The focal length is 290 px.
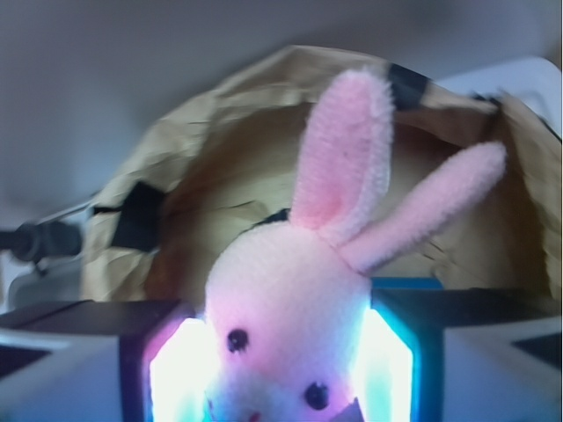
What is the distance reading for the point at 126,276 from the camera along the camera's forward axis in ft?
0.459

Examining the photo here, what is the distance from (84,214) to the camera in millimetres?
284

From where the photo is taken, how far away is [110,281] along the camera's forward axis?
0.135 metres

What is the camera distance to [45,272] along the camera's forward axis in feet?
0.942

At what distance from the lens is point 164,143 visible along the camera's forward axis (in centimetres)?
14.9

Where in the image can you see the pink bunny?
(286, 316)

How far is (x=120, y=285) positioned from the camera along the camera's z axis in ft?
0.452

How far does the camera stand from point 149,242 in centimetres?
14.9

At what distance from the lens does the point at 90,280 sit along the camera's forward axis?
134mm
